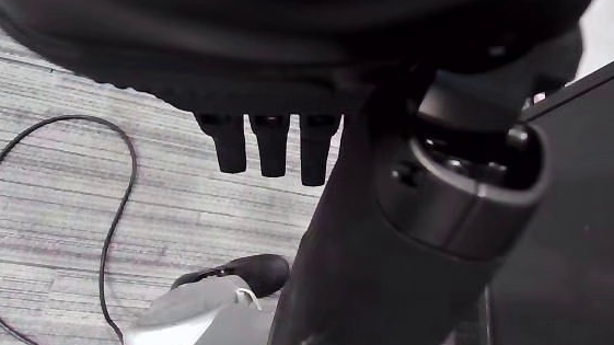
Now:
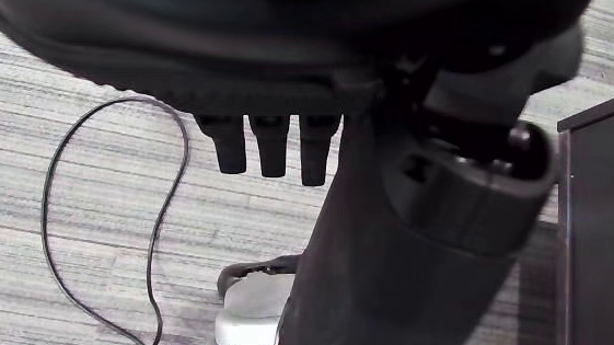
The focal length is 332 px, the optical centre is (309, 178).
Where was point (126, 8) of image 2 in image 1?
on the gripper
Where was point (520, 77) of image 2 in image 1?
on the gripper
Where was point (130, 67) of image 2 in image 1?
on the gripper
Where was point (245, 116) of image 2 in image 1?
on the gripper
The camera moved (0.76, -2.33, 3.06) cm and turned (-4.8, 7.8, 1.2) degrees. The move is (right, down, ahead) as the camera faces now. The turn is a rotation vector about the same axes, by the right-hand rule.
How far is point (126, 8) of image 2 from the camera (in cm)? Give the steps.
In image 1: it moves with the camera, so can't triangulate
Depth by eye ~ 4.3 cm
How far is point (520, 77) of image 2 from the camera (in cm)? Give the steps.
In image 1: it moves with the camera, so can't triangulate
Depth by eye ~ 5.6 cm
